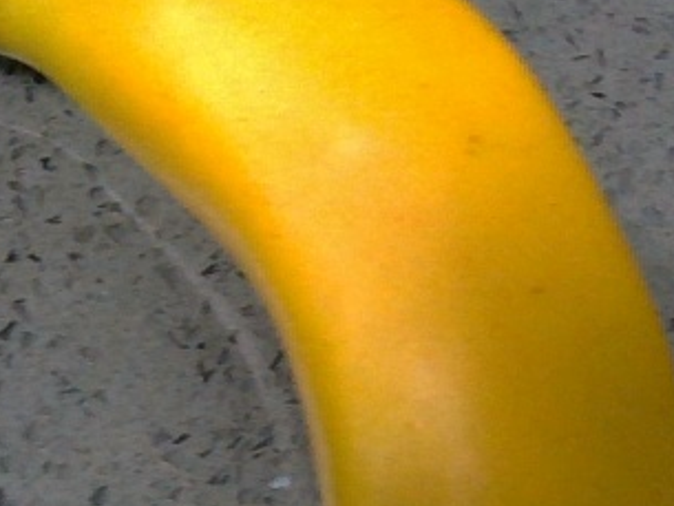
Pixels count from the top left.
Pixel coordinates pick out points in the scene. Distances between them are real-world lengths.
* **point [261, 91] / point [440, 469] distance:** 1.5 inches
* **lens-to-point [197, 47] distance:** 3.5 inches
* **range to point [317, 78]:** 3.3 inches
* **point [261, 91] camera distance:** 3.4 inches
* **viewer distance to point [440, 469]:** 2.9 inches
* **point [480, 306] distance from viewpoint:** 3.0 inches
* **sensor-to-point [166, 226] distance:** 4.6 inches
